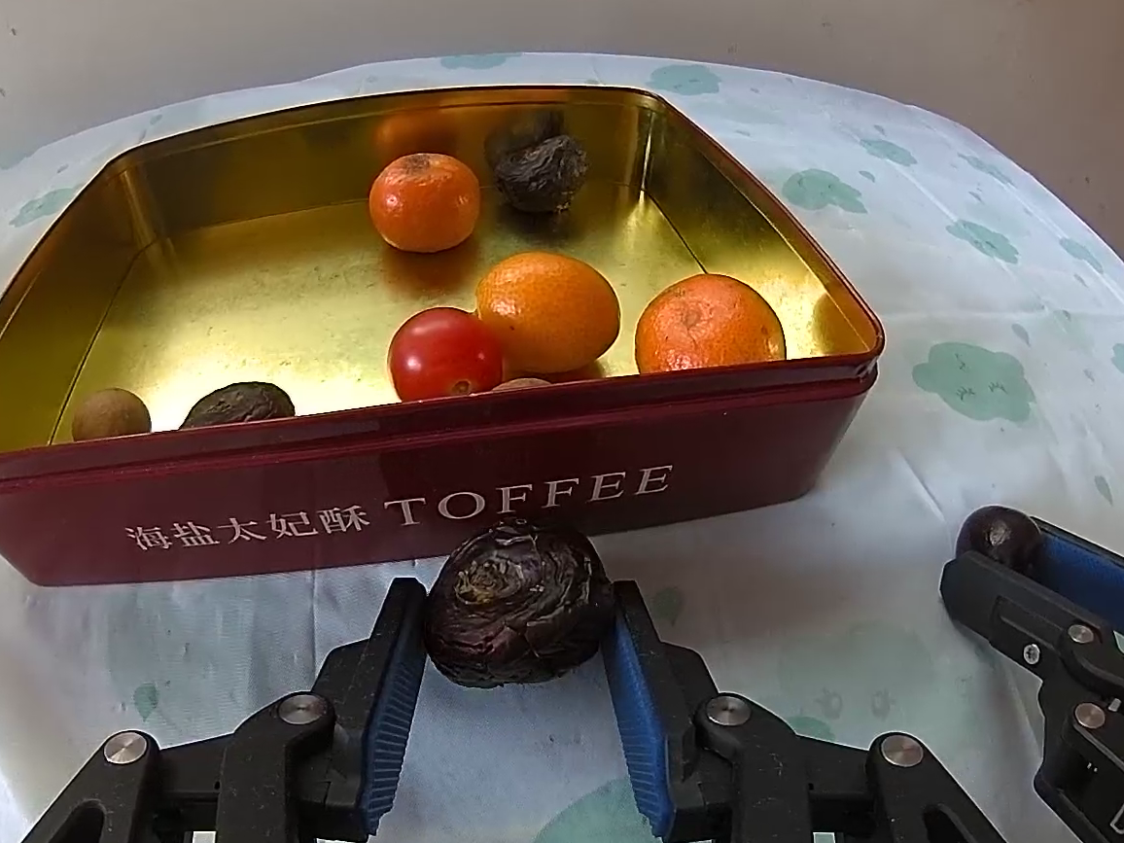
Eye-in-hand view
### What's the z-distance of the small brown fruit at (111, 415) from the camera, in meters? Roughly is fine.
About 0.14 m from the camera.

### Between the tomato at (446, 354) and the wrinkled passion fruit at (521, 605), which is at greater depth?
The tomato is farther.

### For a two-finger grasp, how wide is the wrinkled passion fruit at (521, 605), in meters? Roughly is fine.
It's about 0.04 m across.

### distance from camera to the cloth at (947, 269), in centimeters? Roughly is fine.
24 cm, roughly.

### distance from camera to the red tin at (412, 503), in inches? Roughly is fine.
5 in from the camera.

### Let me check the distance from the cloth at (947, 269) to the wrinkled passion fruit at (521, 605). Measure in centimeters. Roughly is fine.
Roughly 28 cm.

